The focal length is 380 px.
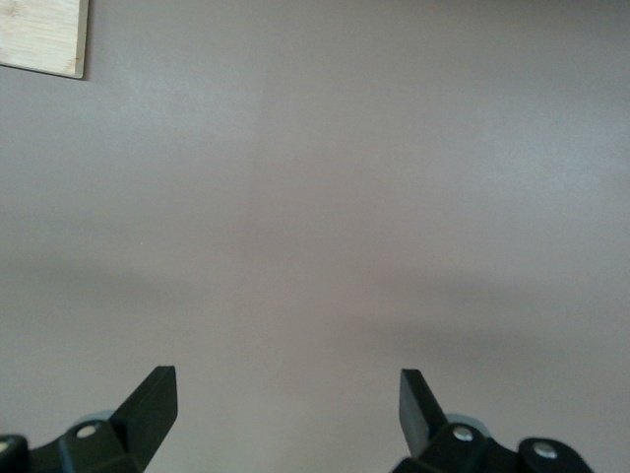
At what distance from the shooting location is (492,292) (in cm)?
52.9

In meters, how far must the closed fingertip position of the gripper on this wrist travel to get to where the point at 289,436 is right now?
0.473

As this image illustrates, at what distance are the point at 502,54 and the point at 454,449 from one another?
516mm

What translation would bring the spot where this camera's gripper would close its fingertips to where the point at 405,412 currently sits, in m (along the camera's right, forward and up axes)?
(0.043, -0.025, -0.004)

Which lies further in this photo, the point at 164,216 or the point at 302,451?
the point at 302,451

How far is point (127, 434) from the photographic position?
11.3cm

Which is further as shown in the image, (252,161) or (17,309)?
(17,309)

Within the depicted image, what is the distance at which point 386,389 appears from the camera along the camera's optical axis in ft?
1.821

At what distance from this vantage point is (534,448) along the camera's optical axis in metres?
0.096

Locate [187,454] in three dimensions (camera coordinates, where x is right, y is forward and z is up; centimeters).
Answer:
(-20.0, 58.0, -33.3)

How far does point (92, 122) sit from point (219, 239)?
0.746 ft

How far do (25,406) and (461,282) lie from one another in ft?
2.201

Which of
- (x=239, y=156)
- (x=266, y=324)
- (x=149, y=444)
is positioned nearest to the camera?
(x=149, y=444)

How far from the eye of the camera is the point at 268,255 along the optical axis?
1.728 feet

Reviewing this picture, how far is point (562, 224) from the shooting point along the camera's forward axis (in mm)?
511

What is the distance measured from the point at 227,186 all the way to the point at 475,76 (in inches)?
13.87

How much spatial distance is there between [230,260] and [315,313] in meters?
0.140

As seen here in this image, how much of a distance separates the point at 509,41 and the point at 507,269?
29.5 centimetres

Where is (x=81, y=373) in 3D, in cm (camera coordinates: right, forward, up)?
(-35.1, 56.1, -20.2)

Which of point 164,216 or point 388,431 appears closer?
point 164,216

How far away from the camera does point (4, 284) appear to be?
540 mm

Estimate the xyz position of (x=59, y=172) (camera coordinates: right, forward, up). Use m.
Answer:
(-0.351, 0.513, 0.088)

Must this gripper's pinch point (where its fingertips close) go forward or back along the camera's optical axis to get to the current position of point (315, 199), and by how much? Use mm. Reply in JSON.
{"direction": "forward", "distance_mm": 349}

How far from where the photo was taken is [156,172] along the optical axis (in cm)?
51.1

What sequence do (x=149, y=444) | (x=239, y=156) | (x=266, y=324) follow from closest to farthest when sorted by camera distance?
1. (x=149, y=444)
2. (x=239, y=156)
3. (x=266, y=324)

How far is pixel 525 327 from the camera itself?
53.6 cm

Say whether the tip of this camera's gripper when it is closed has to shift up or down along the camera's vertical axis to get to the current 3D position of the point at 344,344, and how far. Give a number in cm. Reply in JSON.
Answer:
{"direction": "down", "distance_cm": 9.2}
